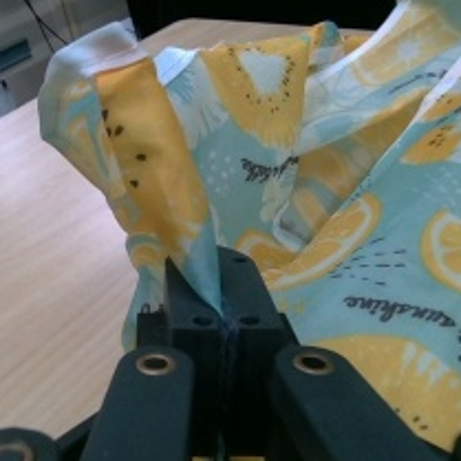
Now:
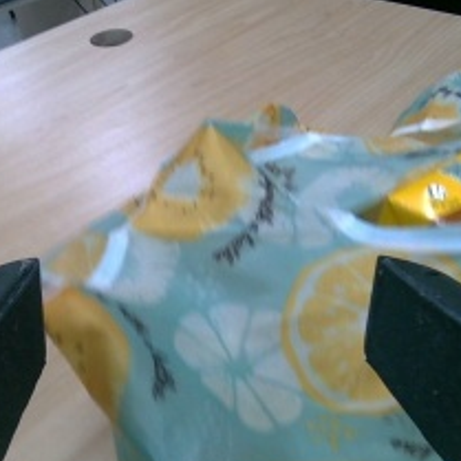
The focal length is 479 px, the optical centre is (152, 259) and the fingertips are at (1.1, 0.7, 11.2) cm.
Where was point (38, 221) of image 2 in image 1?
[52, 274]
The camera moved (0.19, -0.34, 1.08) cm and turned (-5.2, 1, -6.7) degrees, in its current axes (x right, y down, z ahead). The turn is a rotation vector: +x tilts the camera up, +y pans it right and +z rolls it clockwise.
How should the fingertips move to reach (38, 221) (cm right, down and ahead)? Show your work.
Match in image 1: (52, 274)
Lens distortion: small
Without the rotation = (52, 274) rotated by (5.2, -1, 6.7) degrees = (44, 218)
Parallax in x = 44 - 38 = 6 px, too small to triangulate
Estimated depth ~ 32.8 cm
Right of the camera = (x - centre x) * depth / focal length = (38 - 152) * 32.8 / 479 = -7.8 cm
Down from the camera = (y - centre y) * depth / focal length = (221 - 259) * 32.8 / 479 = -2.6 cm
Offset = (right, down, depth) - fingertips = (-7.8, -2.6, 32.8) - (1.1, 0.7, 11.2) = (-8.9, -3.3, 21.6) cm
Between the fingers? no
